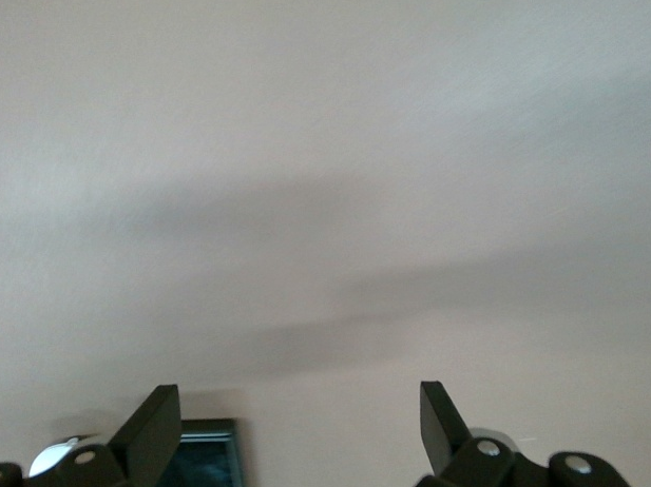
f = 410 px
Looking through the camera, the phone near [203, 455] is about twenty-six centimetres away.
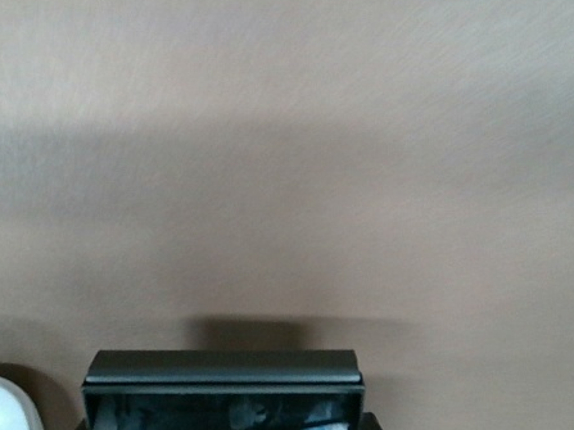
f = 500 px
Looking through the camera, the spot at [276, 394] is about thirteen centimetres away.
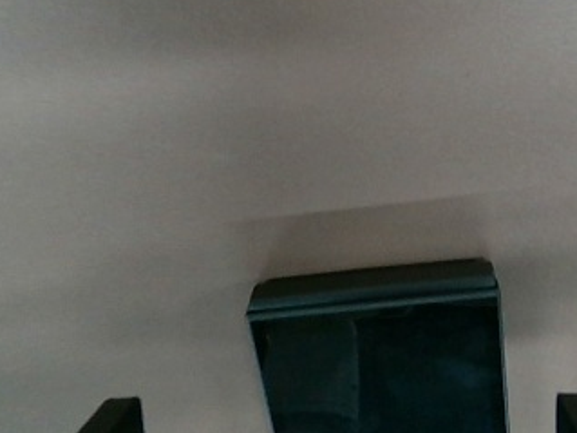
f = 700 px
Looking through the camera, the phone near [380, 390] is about twenty-one centimetres away.
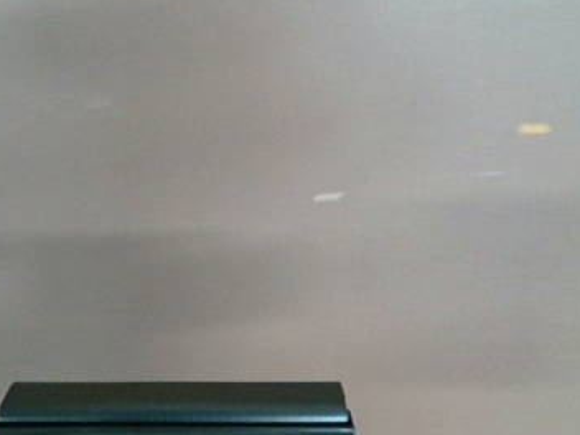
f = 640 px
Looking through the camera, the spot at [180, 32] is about twenty-four centimetres away.
